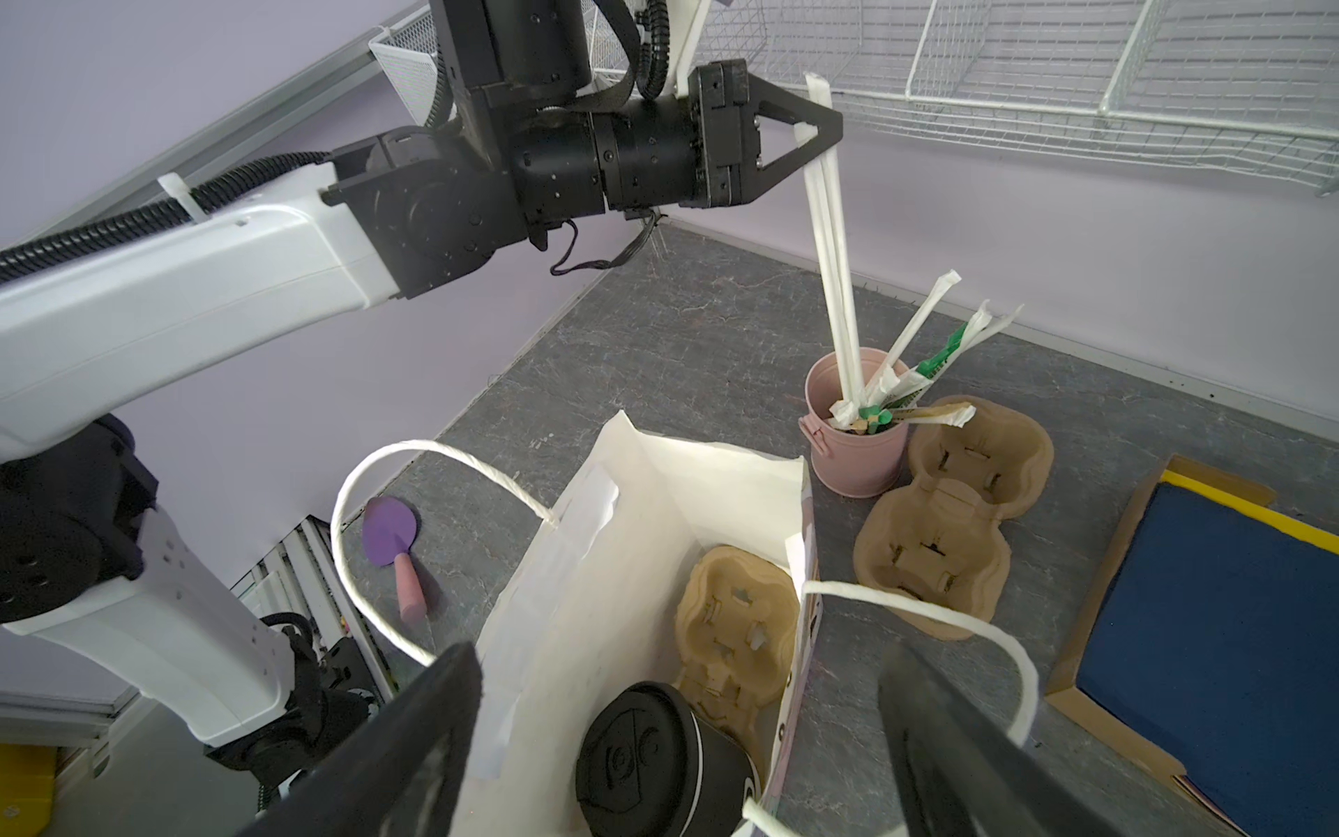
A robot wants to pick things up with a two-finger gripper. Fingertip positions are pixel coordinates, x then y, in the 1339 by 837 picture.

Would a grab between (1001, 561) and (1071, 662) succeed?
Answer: No

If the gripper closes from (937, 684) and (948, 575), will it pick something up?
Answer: Yes

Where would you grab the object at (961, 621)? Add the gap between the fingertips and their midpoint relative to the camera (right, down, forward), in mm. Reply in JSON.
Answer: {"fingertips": [[900, 582], [1043, 677]], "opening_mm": 65, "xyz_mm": [141, 102, 229]}

